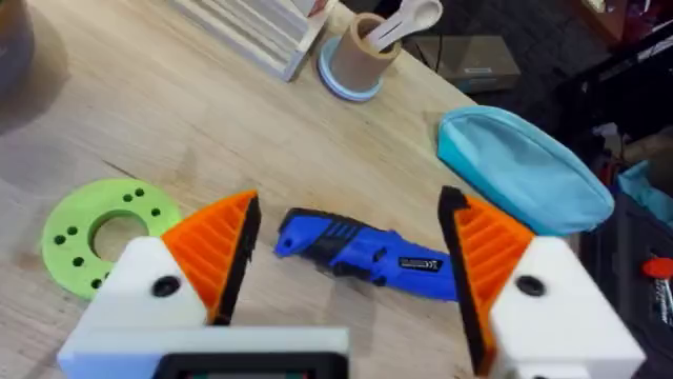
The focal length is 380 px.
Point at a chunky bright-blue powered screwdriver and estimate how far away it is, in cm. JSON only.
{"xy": [363, 252], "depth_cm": 33.5}
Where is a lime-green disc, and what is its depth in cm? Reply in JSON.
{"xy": [110, 198], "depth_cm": 27.7}
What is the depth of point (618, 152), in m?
1.98
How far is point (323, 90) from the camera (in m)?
0.42
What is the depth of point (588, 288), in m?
0.12
